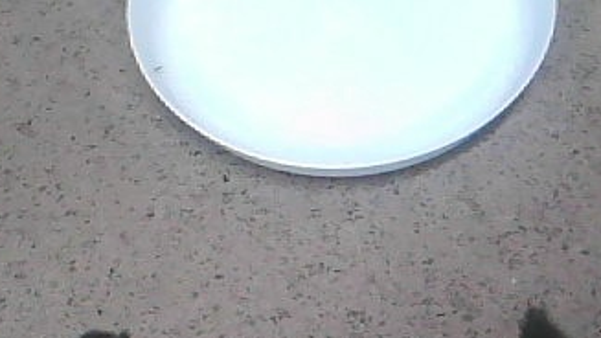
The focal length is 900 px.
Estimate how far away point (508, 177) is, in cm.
35.9
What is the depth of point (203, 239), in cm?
35.0
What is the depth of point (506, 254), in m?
0.34
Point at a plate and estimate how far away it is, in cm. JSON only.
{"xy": [339, 11], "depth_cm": 40.4}
